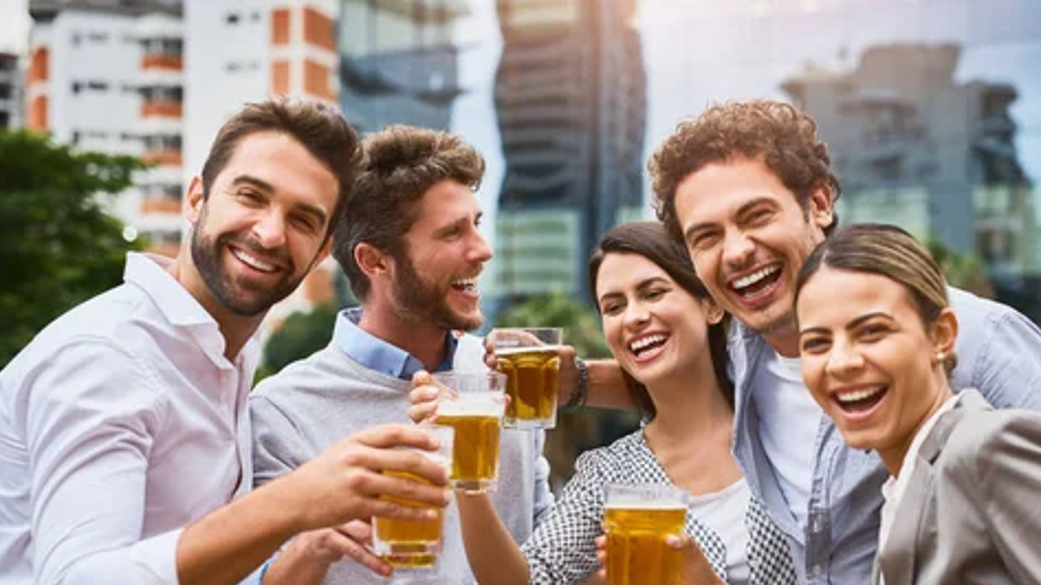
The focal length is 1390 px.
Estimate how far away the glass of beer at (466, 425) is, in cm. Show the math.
Opposite edges: (469, 372), (471, 492)
Actual size: about 17.2 cm
Size in pixels = sqrt((471 - 469)^2 + (492 - 372)^2) = 120 px
Depth = focal length * actual size / size in pixels = 1390 * 17.2 / 120 = 199.2 cm
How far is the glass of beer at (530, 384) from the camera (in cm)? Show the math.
Opposite edges: (525, 327), (525, 428)
Actual size: about 17.0 cm
Size in pixels = 428 - 327 = 101 px
Depth = focal length * actual size / size in pixels = 1390 * 17.0 / 101 = 234.0 cm
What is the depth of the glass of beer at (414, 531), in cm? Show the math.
Opposite edges: (423, 429), (410, 570)
Actual size: about 19.3 cm
Size in pixels = sqrt((423 - 410)^2 + (570 - 429)^2) = 142 px
Depth = focal length * actual size / size in pixels = 1390 * 19.3 / 142 = 188.9 cm
